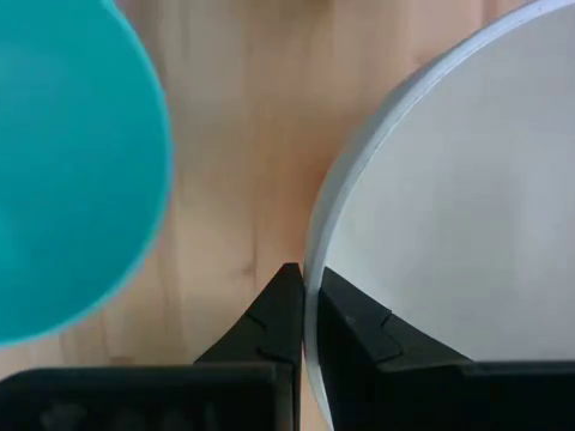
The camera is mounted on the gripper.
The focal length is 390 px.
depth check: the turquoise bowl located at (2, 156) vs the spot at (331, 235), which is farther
turquoise bowl located at (2, 156)

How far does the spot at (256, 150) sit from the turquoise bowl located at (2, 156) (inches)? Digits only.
5.0

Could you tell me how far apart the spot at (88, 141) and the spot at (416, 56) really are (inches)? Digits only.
7.2

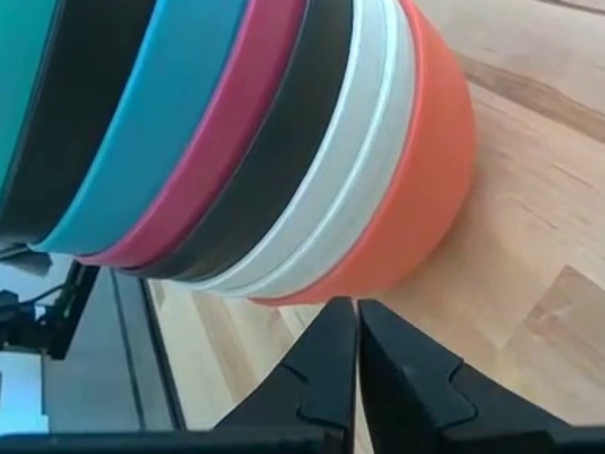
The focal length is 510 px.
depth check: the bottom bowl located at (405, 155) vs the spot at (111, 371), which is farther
spot at (111, 371)

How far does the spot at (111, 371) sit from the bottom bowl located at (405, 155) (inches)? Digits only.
127.5

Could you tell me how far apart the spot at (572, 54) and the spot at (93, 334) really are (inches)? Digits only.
144.3

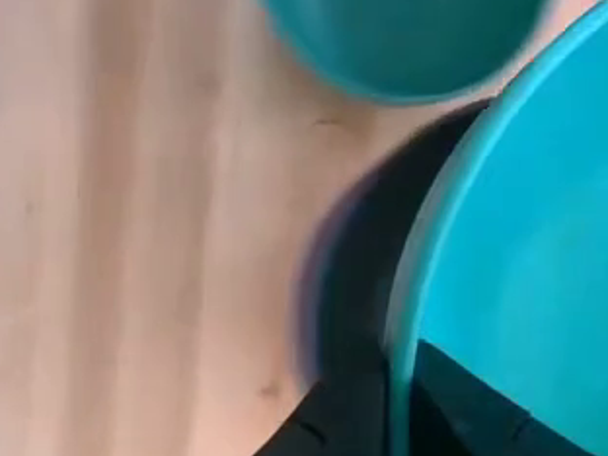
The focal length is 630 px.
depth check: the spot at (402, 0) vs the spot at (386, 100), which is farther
spot at (402, 0)

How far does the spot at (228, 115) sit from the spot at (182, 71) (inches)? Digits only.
1.4

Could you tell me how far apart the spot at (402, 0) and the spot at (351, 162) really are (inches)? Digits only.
3.9

